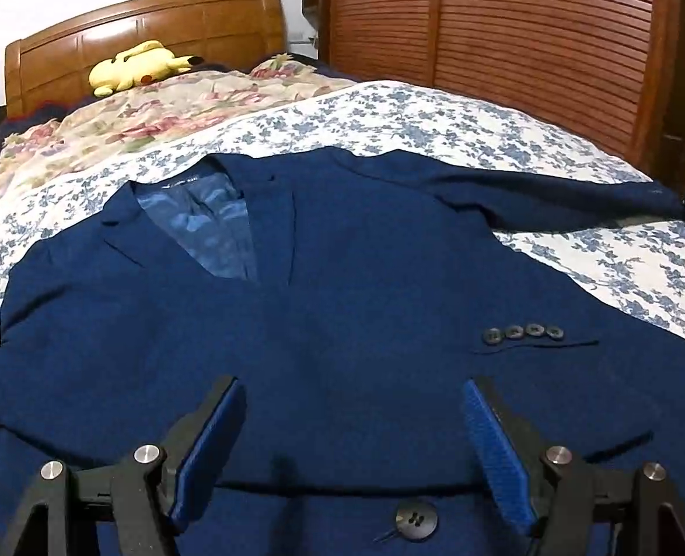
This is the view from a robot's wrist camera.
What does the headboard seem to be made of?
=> The headboard seems to be made of wood.
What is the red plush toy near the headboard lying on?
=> The plush toy is yellow; it's lying on the bedding.
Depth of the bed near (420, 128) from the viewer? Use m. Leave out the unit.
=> 0.550
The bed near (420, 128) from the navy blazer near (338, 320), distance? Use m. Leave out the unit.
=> 0.446
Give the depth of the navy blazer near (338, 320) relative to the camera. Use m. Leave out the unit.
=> 0.224
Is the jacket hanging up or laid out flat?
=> The jacket is laid out flat on the bed.
